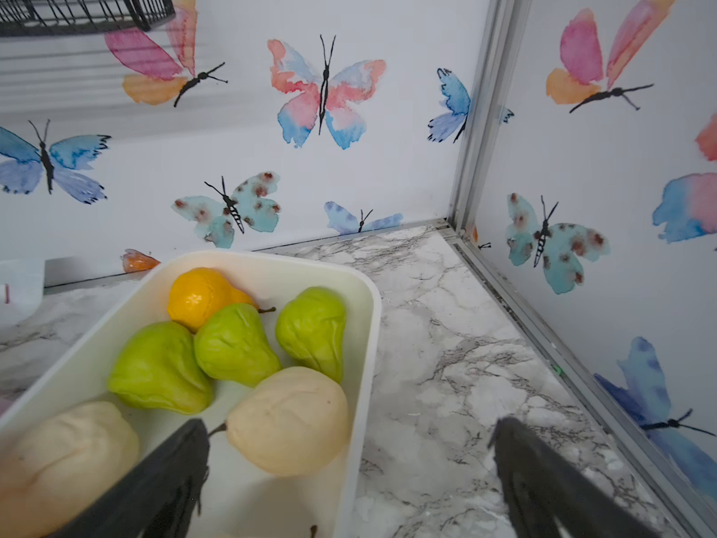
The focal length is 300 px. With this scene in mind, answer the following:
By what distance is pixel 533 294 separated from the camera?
439mm

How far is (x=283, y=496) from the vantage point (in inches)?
9.10

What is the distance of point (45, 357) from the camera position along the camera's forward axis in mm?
313

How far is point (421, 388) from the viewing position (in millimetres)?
297

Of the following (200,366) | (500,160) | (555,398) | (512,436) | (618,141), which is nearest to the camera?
(512,436)

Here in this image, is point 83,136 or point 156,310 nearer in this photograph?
point 156,310

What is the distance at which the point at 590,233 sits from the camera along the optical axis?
0.36 m

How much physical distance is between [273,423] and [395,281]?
0.788ft

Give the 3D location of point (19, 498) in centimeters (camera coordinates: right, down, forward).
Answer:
(-21.0, 13.2, 17.5)

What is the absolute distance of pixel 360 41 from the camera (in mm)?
360

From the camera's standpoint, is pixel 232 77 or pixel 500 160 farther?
pixel 500 160

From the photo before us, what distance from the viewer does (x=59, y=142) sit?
1.086 feet

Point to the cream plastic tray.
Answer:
(369, 326)

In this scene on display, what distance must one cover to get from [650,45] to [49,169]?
63.8cm

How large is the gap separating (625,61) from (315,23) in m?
0.31

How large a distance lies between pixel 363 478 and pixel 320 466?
46 mm

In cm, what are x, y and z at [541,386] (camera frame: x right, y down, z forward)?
(17.6, 10.6, 30.2)

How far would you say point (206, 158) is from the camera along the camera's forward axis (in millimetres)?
387
